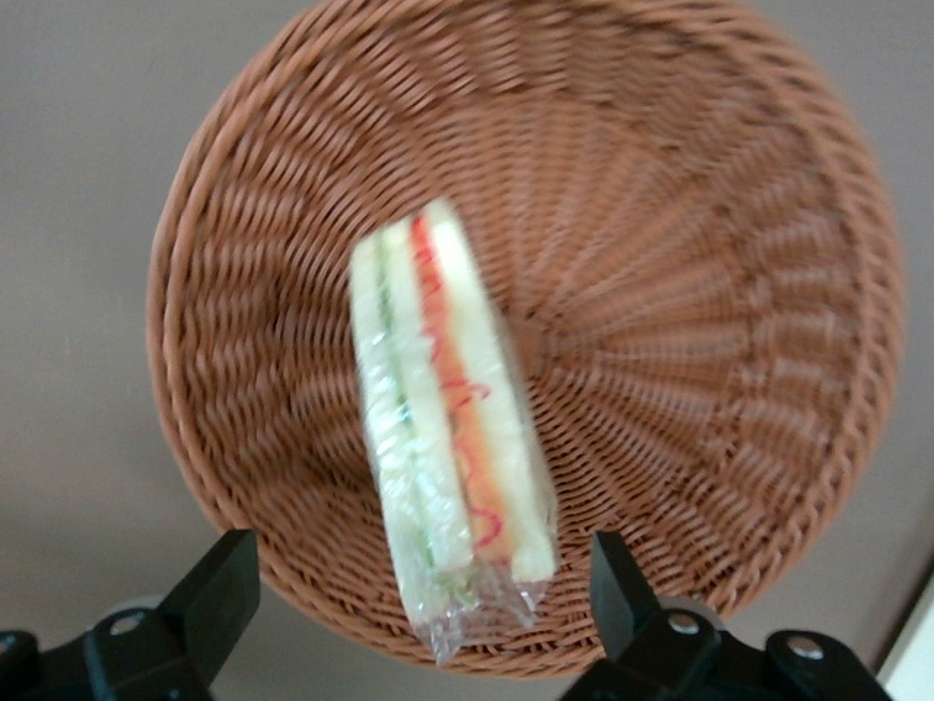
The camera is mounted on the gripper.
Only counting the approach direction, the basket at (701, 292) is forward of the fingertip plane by 0.10 metres.
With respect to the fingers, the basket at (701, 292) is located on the right.
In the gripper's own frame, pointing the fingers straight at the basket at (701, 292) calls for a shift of 0.12 metres right and 0.07 metres up.
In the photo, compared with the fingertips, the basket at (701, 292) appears higher.
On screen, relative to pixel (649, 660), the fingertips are higher.
